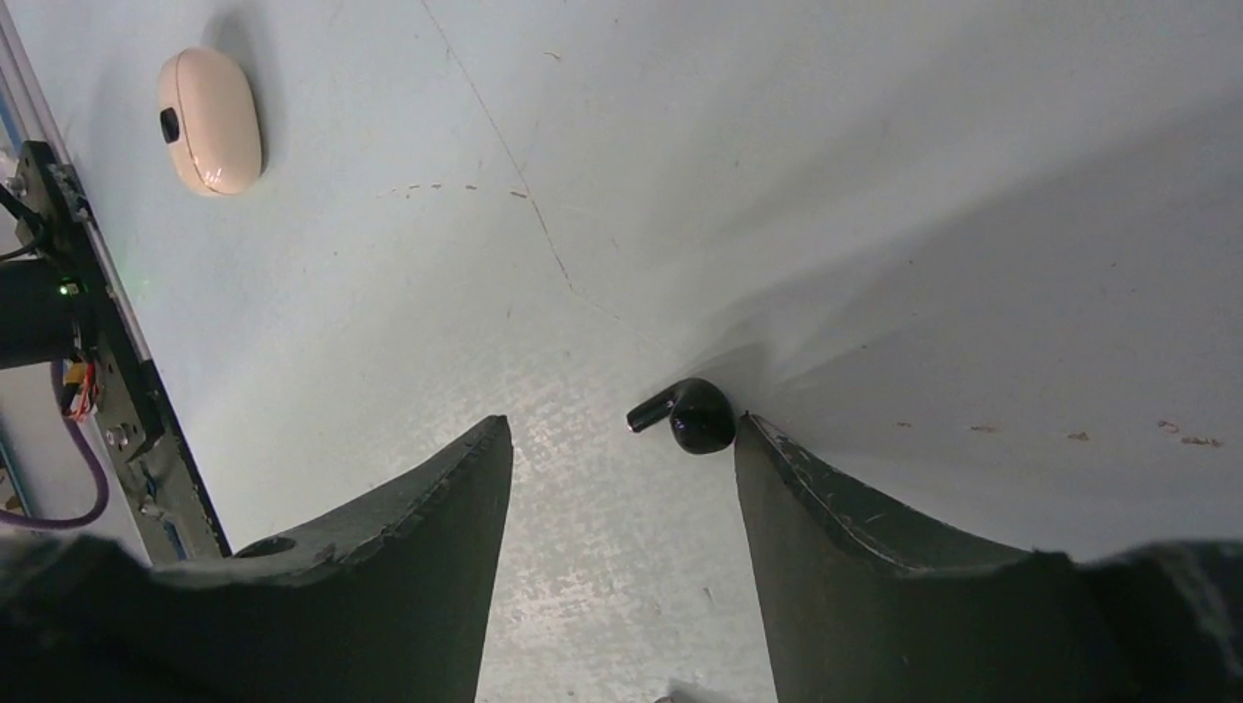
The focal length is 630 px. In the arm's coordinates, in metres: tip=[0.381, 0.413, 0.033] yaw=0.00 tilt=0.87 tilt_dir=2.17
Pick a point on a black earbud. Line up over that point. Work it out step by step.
Black earbud: at (692, 402)
Where the gripper would land: (661, 409)
Error right in the image ≈ 0.012 m
Error up in the image ≈ 0.005 m
Image right, in the arm's axes = (cos(yaw), sin(yaw)) = (cos(0.00), sin(0.00)) = (1.000, 0.000)
Image up, in the arm's axes = (-sin(yaw), cos(yaw)) = (0.000, 1.000)
Move = error right × image right + error up × image up = 0.012 × (1.000, 0.000) + 0.005 × (0.000, 1.000) = (0.012, 0.005) m
New position = tip + move = (0.381, 0.413) + (0.012, 0.005) = (0.393, 0.418) m
Distance to move = √(0.012² + 0.005²) = 0.013 m
Lined up before the move (within 0.02 m)? 0.013 < 0.02, so yes
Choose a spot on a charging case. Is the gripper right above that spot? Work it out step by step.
Charging case: at (208, 120)
Where the gripper would land: (661, 409)
Error right in the image ≈ -0.183 m
Error up in the image ≈ 0.085 m
Image right, in the arm's axes = (cos(yaw), sin(yaw)) = (cos(0.00), sin(0.00)) = (1.000, 0.000)
Image up, in the arm's axes = (-sin(yaw), cos(yaw)) = (0.000, 1.000)
Move = error right × image right + error up × image up = -0.183 × (1.000, 0.000) + 0.085 × (0.000, 1.000) = (-0.183, 0.085) m
New position = tip + move = (0.381, 0.413) + (-0.183, 0.085) = (0.198, 0.498) m
Distance to move = √((-0.183)² + 0.085²) = 0.202 m
Lined up (within 0.02 m)? 0.202 ≥ 0.02, so no
